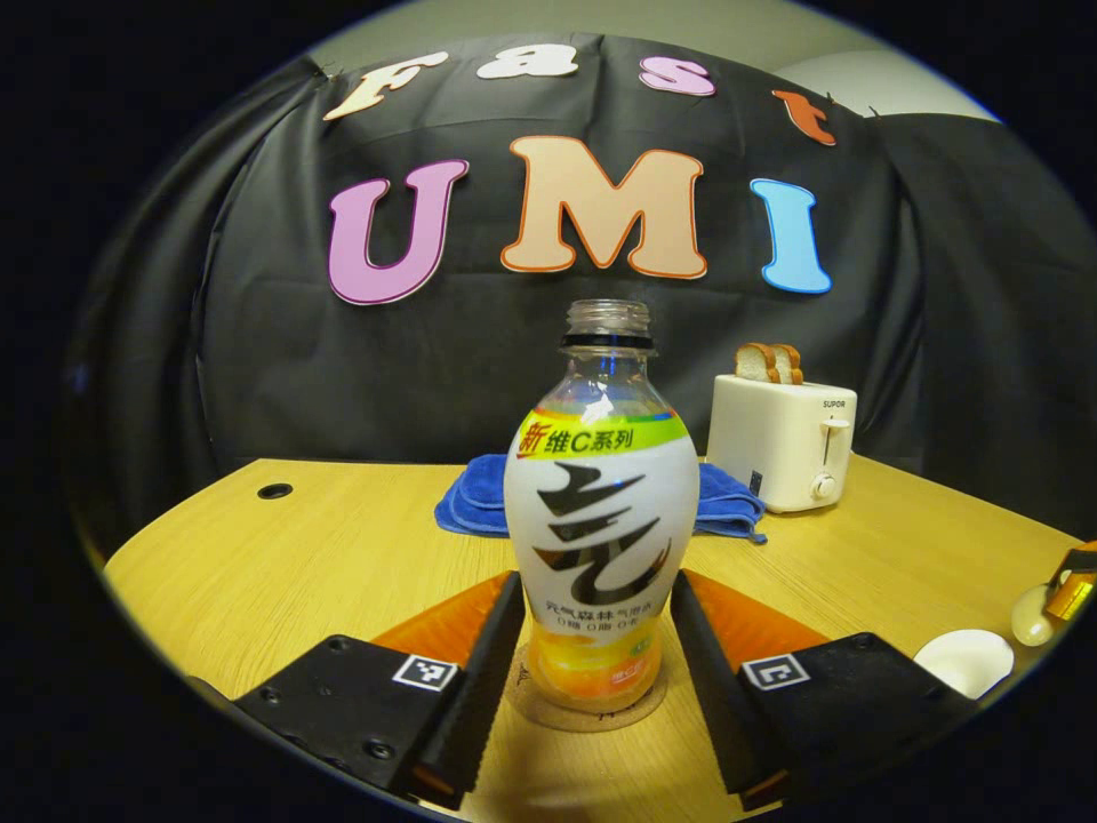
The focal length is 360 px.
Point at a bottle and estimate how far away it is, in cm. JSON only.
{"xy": [602, 472], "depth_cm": 9.4}
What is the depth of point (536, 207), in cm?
49.1
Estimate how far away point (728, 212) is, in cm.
55.5
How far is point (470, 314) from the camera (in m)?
0.526
